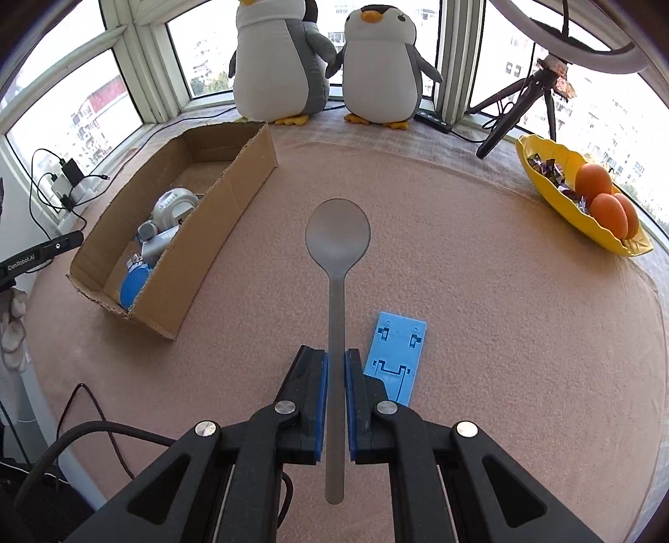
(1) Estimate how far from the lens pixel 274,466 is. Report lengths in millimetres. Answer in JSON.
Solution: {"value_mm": 52}
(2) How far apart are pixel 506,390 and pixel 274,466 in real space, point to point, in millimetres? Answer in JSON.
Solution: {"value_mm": 187}
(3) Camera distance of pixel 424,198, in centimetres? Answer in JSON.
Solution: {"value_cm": 25.7}
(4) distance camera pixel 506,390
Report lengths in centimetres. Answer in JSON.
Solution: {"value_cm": 16.0}
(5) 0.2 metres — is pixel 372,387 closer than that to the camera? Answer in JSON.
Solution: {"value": true}
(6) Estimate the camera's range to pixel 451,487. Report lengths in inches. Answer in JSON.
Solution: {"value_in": 2.1}
